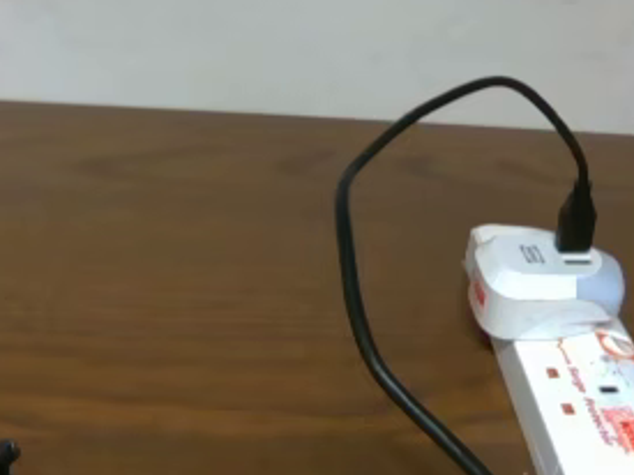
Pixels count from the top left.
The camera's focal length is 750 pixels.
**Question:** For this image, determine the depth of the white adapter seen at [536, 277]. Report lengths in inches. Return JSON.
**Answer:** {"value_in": 13}

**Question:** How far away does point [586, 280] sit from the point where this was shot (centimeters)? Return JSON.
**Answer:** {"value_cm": 34}

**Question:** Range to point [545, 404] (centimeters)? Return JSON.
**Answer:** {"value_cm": 31}

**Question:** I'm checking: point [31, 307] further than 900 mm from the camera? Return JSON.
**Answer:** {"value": false}

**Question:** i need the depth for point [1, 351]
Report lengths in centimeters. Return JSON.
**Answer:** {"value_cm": 36}

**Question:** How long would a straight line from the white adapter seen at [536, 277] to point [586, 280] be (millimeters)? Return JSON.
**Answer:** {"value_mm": 24}

